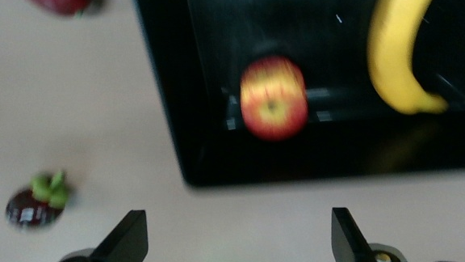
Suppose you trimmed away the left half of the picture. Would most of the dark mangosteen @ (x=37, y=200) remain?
no
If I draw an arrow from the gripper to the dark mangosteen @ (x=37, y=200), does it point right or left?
left
